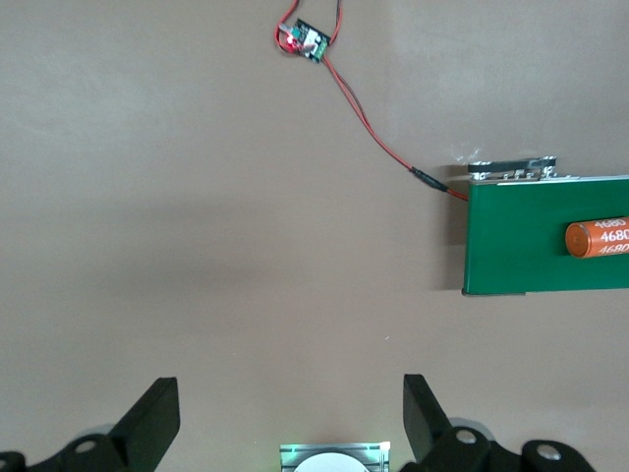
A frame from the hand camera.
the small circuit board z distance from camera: 48 cm
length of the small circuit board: 5 cm
